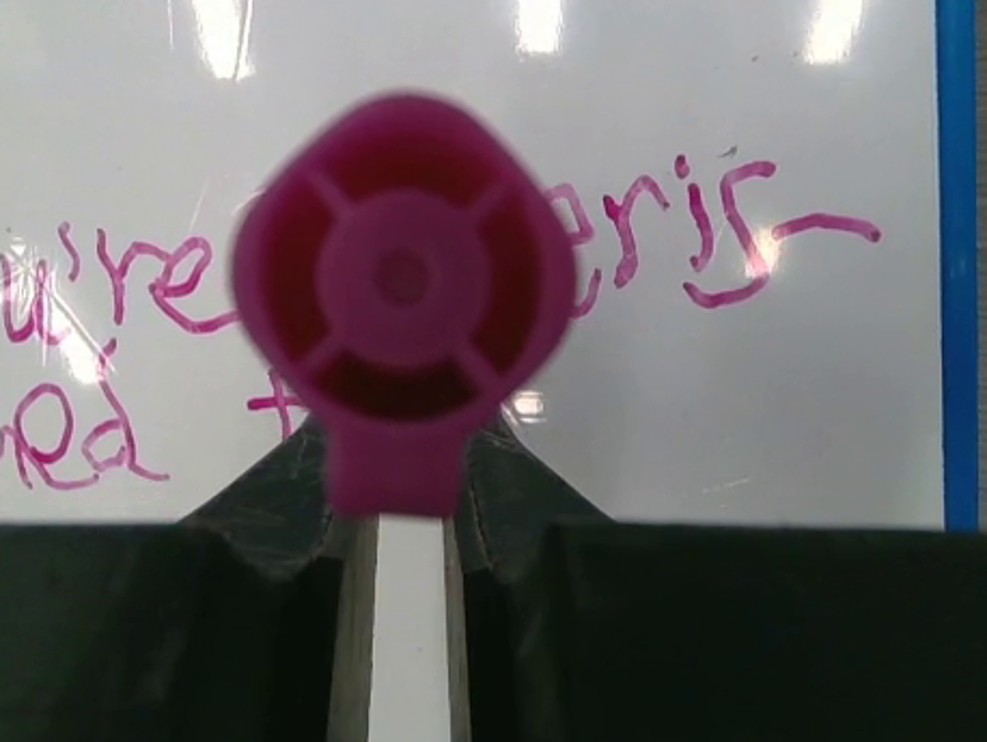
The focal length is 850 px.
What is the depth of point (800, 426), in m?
0.17
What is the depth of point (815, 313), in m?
0.17
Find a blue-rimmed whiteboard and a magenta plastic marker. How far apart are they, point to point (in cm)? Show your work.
Blue-rimmed whiteboard: pixel (699, 3), depth ≈ 15.5 cm
Magenta plastic marker: pixel (404, 262), depth ≈ 7.3 cm
Offset in the image plane ≈ 7.2 cm
Depth offset = 15.5 - 7.3 = 8.2 cm
Distance = sqrt(offset in the image plane^2 + depth offset^2) = sqrt(7.2^2 + 8.2^2) = 10.9 cm
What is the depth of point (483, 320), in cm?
7.4
